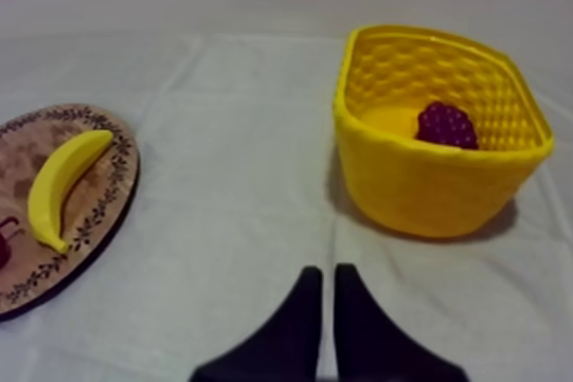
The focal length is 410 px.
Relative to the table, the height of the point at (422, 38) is 9.3 centimeters.
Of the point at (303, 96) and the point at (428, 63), the point at (428, 63) is higher.
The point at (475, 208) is 4.8 centimeters above the table.
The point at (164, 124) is 0.0 centimeters above the table.
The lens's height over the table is 26.9 centimeters.
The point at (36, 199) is 3.0 centimeters above the table.
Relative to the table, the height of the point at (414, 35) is 9.6 centimeters.
